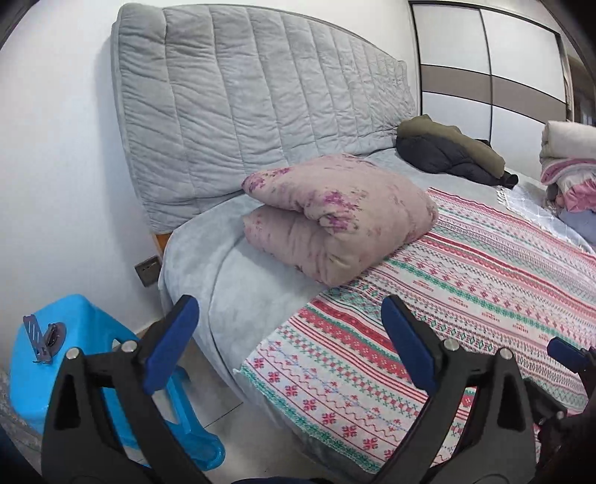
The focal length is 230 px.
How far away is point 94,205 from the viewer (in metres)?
0.416

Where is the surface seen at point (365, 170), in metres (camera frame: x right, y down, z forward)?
(0.125, -0.107, 0.352)

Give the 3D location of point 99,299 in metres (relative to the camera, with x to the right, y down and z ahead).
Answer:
(-0.567, 0.192, 0.488)

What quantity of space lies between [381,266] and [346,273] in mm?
116

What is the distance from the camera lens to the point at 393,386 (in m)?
0.195

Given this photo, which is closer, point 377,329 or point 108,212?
point 377,329

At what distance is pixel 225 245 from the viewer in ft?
1.409

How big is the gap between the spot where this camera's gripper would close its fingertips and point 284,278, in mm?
230

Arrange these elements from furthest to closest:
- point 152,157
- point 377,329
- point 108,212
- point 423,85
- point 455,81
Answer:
point 423,85, point 455,81, point 108,212, point 152,157, point 377,329

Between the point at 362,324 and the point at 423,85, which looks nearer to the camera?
the point at 362,324

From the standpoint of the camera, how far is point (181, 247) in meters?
0.420

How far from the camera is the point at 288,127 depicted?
597 millimetres

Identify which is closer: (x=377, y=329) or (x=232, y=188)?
(x=377, y=329)

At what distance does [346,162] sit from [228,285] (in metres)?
0.292

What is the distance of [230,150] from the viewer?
1.614ft

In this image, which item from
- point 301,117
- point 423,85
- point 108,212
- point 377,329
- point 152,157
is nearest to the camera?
point 377,329

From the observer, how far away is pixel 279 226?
36.8cm

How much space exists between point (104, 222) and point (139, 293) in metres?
0.253

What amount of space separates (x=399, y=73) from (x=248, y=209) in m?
1.374

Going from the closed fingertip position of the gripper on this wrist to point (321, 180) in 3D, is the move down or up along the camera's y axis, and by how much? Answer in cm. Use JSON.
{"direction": "up", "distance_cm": 10.8}

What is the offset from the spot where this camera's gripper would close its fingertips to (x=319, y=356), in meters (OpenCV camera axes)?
(0.036, 0.109, 0.112)

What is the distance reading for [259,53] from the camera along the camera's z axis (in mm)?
473

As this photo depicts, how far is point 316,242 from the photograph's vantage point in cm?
31.4

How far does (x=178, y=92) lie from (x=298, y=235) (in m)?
0.394

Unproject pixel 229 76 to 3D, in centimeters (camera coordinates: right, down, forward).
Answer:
(-14.5, -38.3, 44.3)

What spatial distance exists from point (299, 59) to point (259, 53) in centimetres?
15.7

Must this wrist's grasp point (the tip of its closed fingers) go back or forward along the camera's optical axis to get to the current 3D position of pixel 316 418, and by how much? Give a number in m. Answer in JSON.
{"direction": "forward", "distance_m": 0.050}
